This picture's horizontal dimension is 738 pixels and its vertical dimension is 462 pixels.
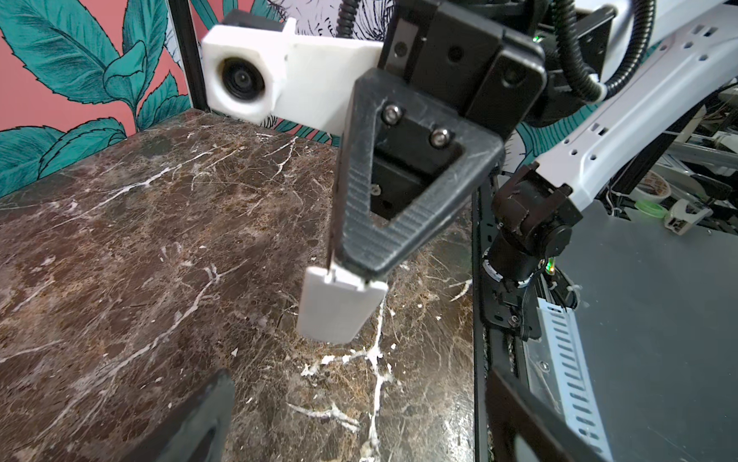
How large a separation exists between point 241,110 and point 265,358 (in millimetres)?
255

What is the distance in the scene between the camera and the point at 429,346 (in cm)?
34.5

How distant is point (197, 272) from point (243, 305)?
8.1 centimetres

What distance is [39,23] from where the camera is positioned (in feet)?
1.384

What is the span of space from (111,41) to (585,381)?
92.5 cm

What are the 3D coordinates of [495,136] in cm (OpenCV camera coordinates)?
(5.1, -3.6, 11.5)

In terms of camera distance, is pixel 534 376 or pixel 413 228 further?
pixel 534 376

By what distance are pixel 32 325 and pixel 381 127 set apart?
0.425 metres

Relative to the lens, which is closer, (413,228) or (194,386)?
(413,228)

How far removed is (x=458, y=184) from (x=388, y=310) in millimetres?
290

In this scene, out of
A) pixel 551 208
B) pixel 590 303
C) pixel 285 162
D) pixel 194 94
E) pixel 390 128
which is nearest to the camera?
pixel 390 128

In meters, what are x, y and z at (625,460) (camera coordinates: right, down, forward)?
(0.244, 0.204, 0.290)

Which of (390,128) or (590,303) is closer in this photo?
(390,128)

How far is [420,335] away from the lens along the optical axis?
0.353 m

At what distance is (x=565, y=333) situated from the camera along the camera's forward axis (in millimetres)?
382

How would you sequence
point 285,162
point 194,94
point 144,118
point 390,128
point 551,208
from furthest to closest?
point 194,94
point 144,118
point 285,162
point 551,208
point 390,128

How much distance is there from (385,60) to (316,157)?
1.645 ft

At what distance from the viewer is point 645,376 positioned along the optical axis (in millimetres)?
355

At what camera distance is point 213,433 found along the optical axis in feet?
0.271

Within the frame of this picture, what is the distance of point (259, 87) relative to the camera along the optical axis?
0.133 meters

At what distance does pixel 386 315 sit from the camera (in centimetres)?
36.6

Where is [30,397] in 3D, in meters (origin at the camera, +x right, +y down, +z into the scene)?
(-0.308, 0.141, 0.251)

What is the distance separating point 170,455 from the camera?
6.4cm
